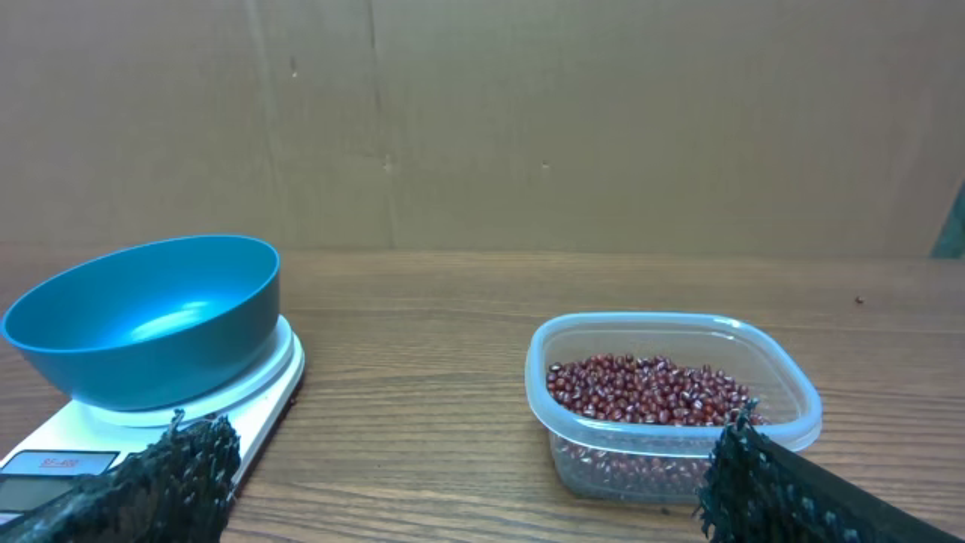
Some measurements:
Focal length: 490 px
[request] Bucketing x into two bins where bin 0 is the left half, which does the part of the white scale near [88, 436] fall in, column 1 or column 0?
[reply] column 0
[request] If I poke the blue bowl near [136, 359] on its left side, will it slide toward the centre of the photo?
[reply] yes
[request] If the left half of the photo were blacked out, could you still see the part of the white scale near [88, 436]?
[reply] no
